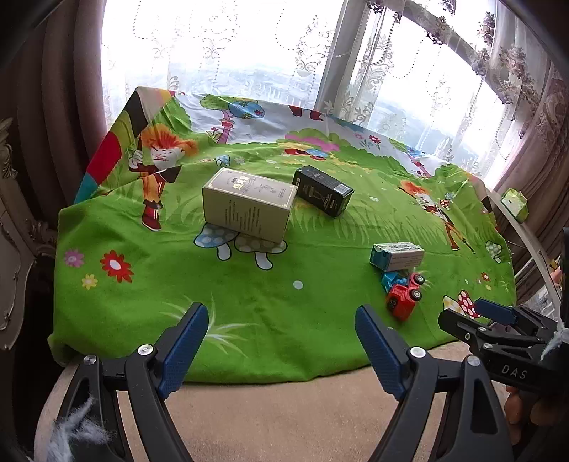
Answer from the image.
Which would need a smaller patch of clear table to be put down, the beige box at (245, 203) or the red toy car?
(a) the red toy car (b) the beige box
a
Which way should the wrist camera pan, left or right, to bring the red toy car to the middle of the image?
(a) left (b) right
b
